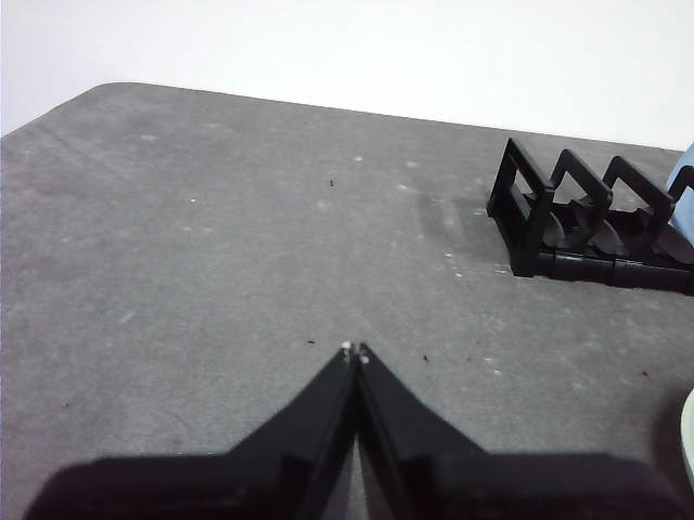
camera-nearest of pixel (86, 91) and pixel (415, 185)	Pixel (415, 185)
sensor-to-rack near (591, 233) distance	40.2 centimetres
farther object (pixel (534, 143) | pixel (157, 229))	Pixel (534, 143)
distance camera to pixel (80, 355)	28.0 centimetres
